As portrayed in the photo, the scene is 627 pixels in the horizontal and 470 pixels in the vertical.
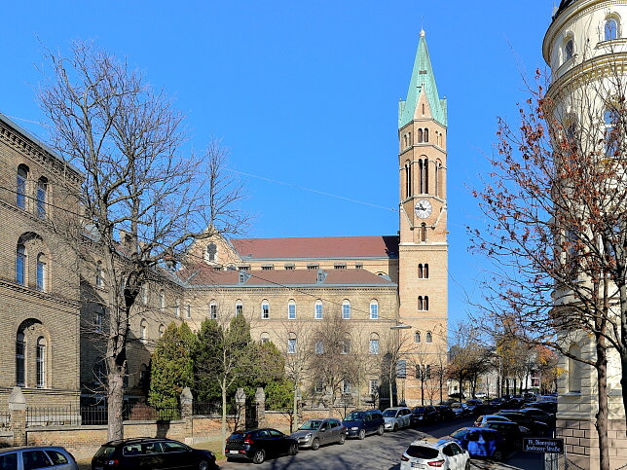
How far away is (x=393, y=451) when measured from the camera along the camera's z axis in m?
28.3

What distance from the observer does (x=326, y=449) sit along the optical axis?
98.2 feet

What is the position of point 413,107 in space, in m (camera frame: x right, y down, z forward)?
(11.93, -15.25, 75.06)

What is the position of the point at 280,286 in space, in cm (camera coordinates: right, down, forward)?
(-361, 571, 6944)

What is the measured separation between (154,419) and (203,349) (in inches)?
573

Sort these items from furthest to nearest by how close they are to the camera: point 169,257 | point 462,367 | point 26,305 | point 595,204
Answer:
point 462,367
point 26,305
point 169,257
point 595,204

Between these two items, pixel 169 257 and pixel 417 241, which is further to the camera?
pixel 417 241

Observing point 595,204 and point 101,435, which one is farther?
point 101,435

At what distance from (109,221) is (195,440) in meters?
14.3

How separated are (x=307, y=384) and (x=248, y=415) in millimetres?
25195

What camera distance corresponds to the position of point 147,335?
5306cm

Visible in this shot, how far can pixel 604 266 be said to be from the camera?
12.2 meters

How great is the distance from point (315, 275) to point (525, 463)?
155 feet

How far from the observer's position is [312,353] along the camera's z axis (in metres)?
53.6

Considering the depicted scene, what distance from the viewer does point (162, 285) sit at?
23.2m

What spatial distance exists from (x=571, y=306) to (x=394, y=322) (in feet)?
175

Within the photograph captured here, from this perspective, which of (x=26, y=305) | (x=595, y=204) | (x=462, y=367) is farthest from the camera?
(x=462, y=367)

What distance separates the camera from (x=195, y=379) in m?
43.1

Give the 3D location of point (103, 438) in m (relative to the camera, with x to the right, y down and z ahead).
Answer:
(-7.87, 7.63, 23.55)

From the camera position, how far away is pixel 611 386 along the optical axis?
19.9m

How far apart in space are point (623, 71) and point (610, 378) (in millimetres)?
9552

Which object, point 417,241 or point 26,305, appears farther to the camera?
point 417,241

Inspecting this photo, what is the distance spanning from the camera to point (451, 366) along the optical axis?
65.8m
